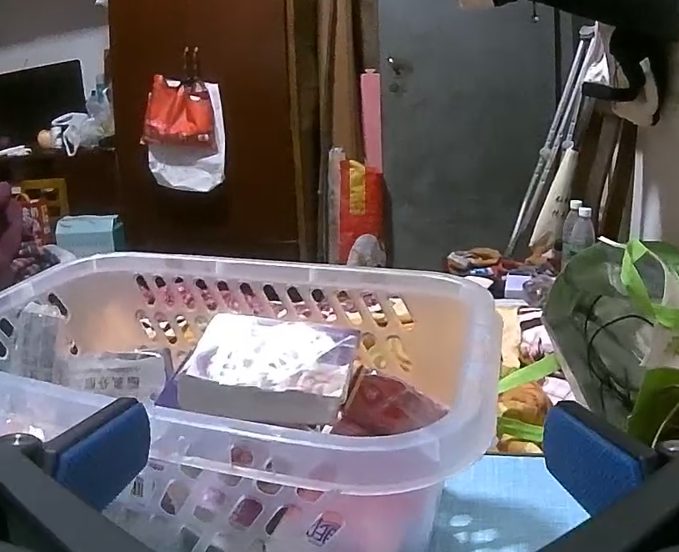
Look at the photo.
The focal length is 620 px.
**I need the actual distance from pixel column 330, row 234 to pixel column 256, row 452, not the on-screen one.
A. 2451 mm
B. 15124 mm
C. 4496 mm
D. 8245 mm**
A. 2451 mm

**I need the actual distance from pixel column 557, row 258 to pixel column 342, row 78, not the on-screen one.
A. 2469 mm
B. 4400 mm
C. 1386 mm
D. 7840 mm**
C. 1386 mm

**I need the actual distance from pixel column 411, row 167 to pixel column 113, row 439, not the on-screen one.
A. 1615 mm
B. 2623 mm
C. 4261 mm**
B. 2623 mm

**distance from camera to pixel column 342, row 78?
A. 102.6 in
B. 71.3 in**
A. 102.6 in

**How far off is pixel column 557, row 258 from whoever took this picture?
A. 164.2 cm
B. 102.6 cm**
A. 164.2 cm

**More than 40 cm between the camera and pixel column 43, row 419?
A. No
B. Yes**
A. No

